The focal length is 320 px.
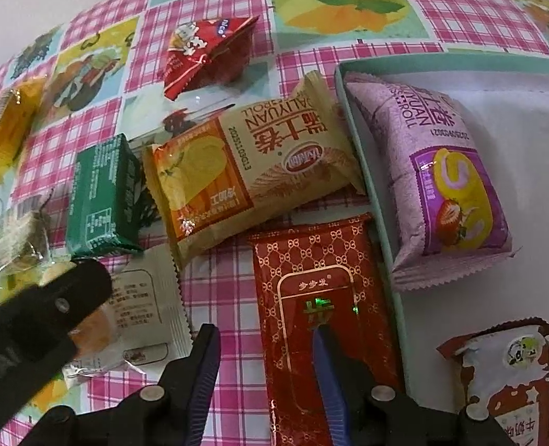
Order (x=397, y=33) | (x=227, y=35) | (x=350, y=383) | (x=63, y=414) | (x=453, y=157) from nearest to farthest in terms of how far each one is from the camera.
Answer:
(x=63, y=414) → (x=350, y=383) → (x=453, y=157) → (x=227, y=35) → (x=397, y=33)

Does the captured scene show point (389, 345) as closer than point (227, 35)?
Yes

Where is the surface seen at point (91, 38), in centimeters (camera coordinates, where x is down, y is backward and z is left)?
(-20.5, -26.6, 19.4)

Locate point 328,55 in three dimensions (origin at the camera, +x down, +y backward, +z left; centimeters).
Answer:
(-11.4, -19.5, -3.7)

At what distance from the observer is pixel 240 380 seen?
0.13m

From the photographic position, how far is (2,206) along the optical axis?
0.22m

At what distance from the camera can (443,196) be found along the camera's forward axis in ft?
0.34

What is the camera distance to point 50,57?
0.28 metres

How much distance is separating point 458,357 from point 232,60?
0.19 m

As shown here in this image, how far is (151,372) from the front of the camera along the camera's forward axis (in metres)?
0.14

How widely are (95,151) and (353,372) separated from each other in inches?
7.01

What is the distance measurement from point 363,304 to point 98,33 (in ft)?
1.17

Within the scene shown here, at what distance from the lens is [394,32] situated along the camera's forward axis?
19.3 cm

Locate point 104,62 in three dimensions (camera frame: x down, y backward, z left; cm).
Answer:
(-15.4, -24.4, 15.5)

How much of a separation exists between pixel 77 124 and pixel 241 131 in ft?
0.59

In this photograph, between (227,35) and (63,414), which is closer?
(63,414)

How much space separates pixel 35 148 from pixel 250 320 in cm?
25.3

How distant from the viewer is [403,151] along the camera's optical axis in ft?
0.39

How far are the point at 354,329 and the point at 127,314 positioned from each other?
103 mm

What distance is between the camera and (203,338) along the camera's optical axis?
0.10 m

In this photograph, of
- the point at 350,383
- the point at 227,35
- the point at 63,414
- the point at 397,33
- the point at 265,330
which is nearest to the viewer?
the point at 63,414

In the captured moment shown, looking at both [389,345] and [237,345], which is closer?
[389,345]

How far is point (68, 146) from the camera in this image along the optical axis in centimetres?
21.8
